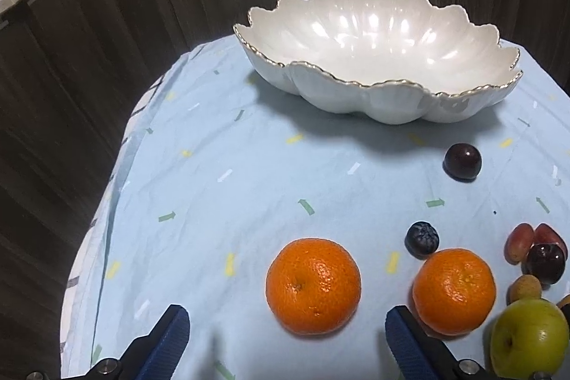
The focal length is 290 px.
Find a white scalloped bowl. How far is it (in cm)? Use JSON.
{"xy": [376, 55], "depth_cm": 27.7}
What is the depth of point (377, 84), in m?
0.15
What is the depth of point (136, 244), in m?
0.19
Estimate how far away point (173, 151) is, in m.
0.23
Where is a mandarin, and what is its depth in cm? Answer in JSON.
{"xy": [313, 285], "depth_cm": 12.5}
